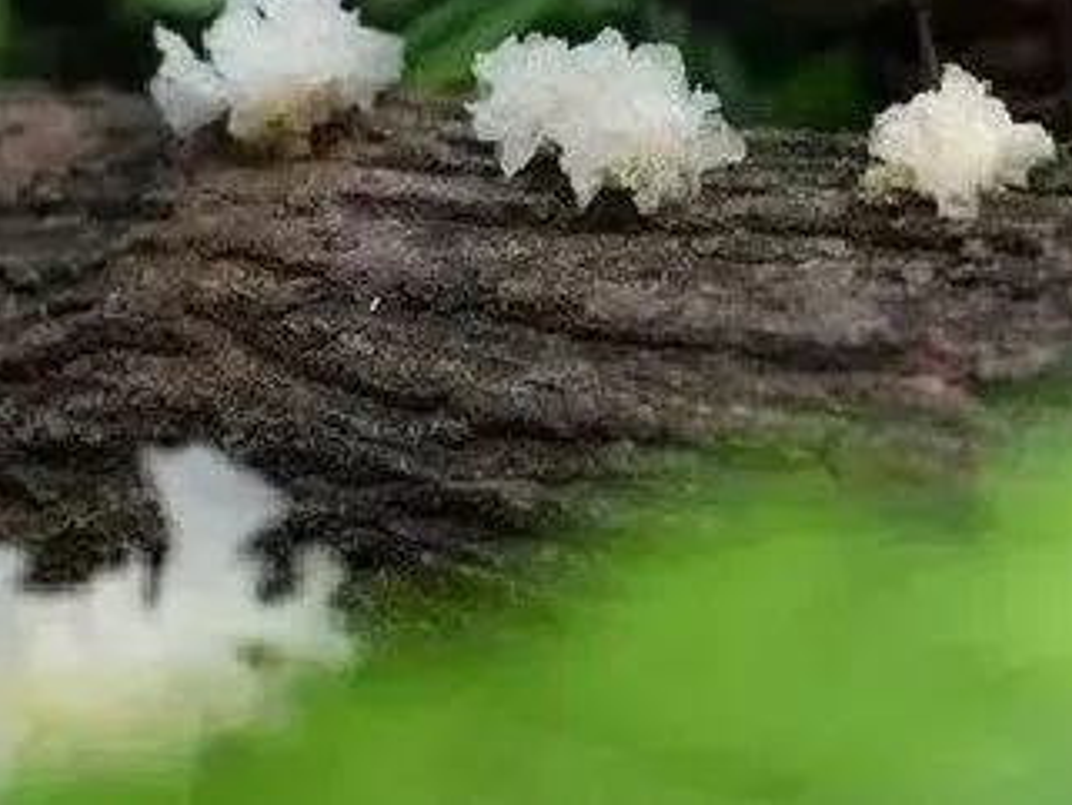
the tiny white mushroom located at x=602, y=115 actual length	1.7 in.
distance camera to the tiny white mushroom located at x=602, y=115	27.1 in.
